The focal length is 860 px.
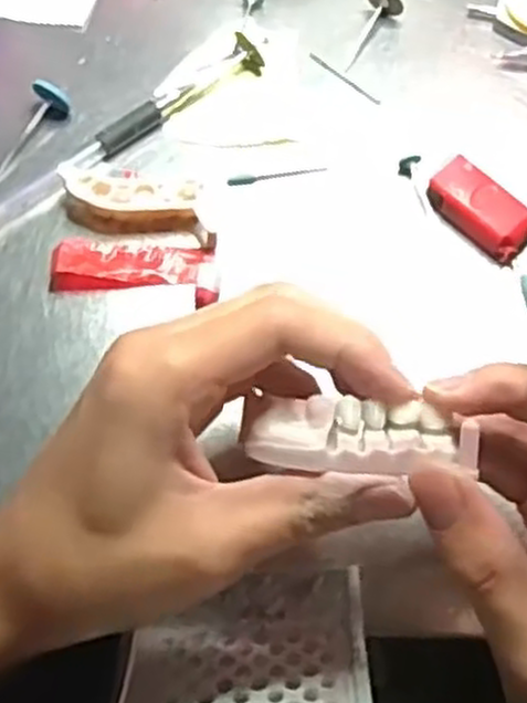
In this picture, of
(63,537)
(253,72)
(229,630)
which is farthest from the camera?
(253,72)

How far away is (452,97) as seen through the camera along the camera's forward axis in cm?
37.7

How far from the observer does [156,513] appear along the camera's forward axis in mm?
234

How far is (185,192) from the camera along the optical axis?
1.128ft

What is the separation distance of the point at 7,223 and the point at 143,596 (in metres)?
0.178

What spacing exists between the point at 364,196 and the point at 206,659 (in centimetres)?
18.3

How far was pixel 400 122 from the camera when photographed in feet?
1.215

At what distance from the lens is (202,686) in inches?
10.66

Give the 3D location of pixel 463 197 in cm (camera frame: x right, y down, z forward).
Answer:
(8.2, -6.3, 34.1)

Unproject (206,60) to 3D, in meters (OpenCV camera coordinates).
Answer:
(-0.027, -0.135, 0.385)

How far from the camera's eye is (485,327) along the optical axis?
1.096ft

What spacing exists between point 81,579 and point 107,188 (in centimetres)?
16.4

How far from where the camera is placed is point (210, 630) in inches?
11.46

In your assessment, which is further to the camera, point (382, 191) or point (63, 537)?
point (382, 191)

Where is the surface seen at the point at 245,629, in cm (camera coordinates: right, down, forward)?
(-0.5, 8.5, 29.2)

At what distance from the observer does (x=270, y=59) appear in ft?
1.267

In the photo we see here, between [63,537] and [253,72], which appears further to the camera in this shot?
[253,72]

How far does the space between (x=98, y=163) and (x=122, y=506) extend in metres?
0.181

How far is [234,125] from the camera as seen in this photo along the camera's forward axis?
371 mm

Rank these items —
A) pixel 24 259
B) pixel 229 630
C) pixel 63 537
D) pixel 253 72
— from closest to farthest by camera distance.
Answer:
pixel 63 537
pixel 229 630
pixel 24 259
pixel 253 72

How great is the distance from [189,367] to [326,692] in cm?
10.5

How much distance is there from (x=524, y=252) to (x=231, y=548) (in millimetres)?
181
